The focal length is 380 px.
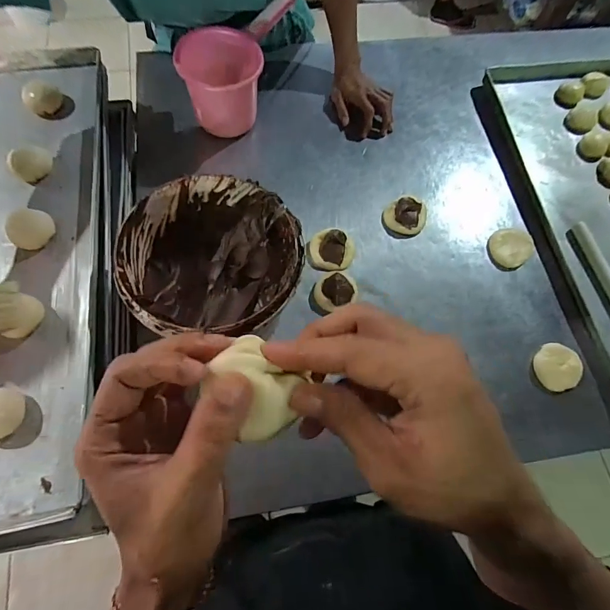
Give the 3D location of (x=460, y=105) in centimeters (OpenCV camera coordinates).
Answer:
(32.6, -41.8, 80.1)

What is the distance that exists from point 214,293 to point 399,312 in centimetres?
29.8

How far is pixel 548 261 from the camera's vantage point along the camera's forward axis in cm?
67.6

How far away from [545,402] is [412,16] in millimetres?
2461

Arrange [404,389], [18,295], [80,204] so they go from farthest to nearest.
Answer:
1. [80,204]
2. [18,295]
3. [404,389]

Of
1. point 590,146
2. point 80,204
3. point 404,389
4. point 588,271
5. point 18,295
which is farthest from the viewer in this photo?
point 590,146

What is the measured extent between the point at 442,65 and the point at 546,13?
4.647 feet

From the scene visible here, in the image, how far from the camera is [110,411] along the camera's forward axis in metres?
0.18

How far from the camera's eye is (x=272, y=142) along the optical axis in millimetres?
743

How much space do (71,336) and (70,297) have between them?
0.177 feet

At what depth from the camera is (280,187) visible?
2.344 ft

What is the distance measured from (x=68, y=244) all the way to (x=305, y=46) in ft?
2.15

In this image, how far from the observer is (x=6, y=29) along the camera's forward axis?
1669 mm

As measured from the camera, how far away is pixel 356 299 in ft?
2.07

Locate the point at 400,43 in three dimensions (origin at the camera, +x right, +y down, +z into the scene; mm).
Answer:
(213, -583, 854)

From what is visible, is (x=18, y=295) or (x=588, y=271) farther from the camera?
(x=588, y=271)

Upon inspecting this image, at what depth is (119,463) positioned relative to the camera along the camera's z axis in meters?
0.18

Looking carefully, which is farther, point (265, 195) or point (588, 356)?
point (588, 356)

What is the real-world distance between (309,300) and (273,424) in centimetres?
45.4

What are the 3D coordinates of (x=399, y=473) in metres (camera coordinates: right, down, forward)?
(0.042, 0.075, 0.169)

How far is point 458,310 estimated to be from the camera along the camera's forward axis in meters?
0.62

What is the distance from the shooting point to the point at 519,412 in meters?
0.59

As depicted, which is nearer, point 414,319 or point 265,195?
point 265,195
